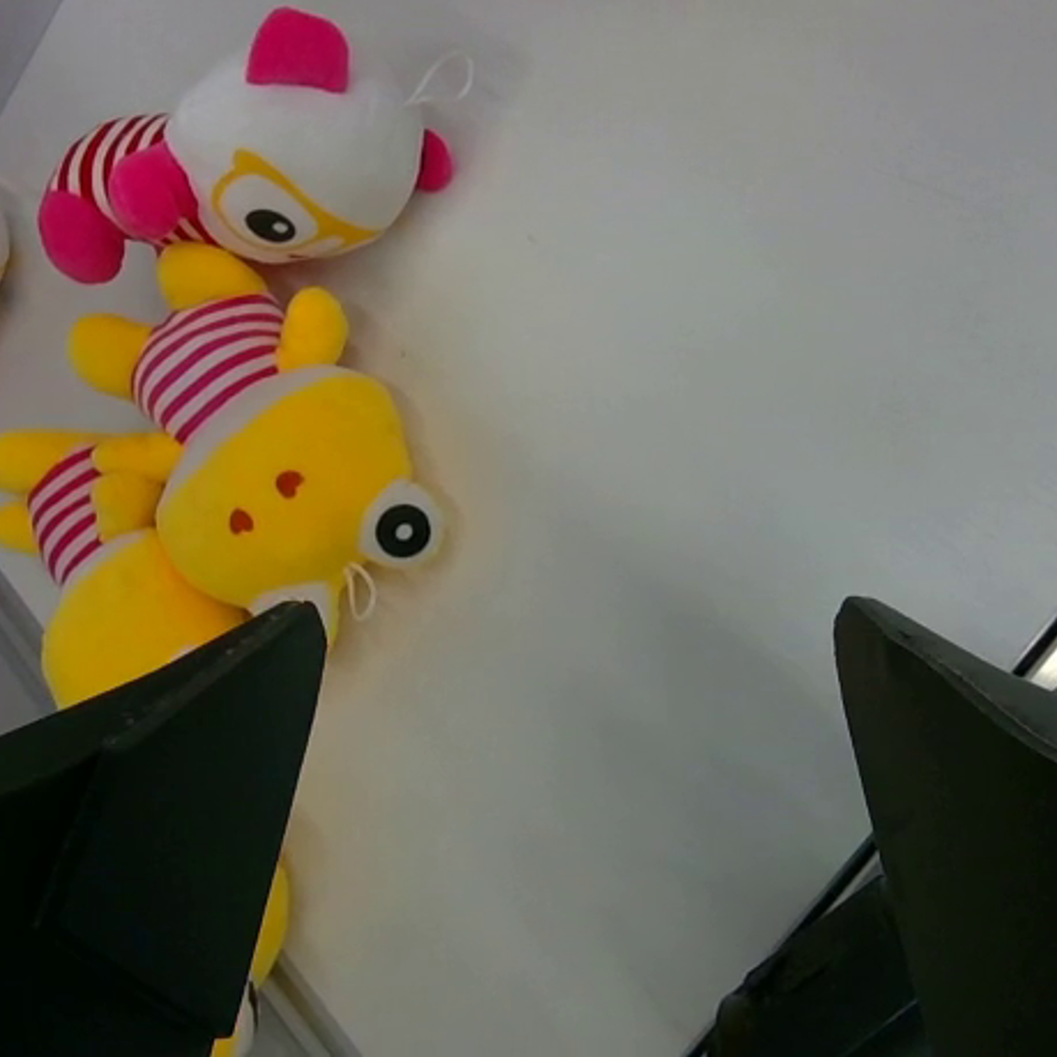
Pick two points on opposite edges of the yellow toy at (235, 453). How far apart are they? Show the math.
True size ≈ 10.5 cm
Endpoints: (157, 514), (345, 369)
Size in pixels = √((345 − 157)² + (514 − 369)²) = 237 px
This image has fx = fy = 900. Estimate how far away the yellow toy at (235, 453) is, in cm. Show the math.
Distance from the camera = focal length × true size ÷ size in pixels = 900 × 10.5 ÷ 237 = 39.9 cm
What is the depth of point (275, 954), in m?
0.422
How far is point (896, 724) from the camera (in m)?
0.120
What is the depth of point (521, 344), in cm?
42.2
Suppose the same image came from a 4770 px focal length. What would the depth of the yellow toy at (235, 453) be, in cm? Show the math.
Distance from the camera = focal length × true size ÷ size in pixels = 4770 × 10.5 ÷ 237 = 211.3 cm
